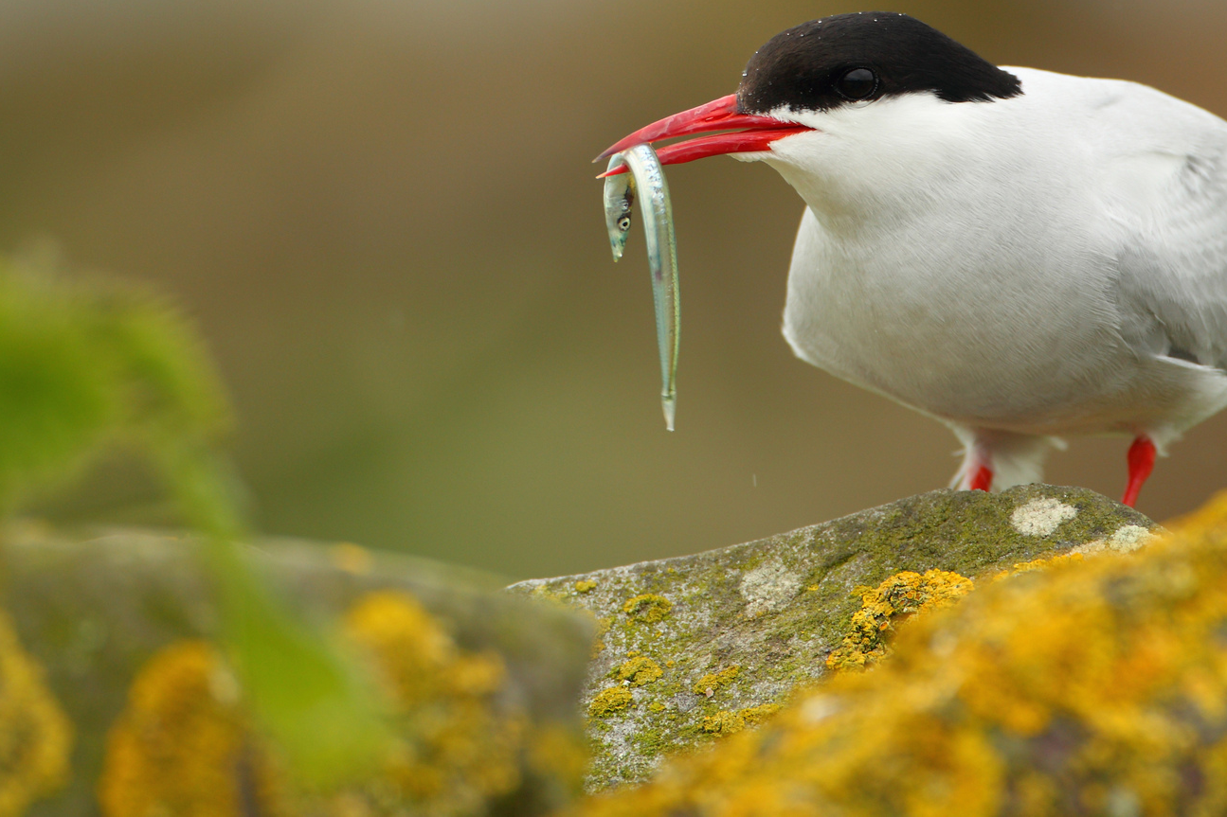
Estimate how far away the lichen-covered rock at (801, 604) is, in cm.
524.1
